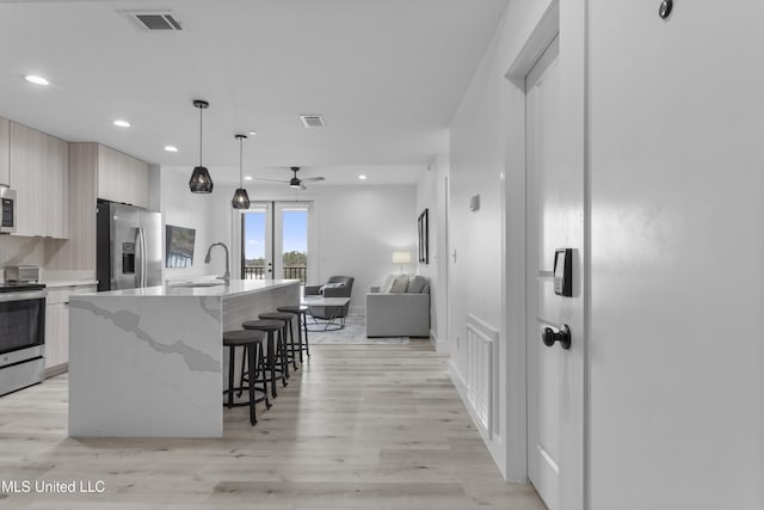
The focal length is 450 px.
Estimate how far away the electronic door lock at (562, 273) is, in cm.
147.4
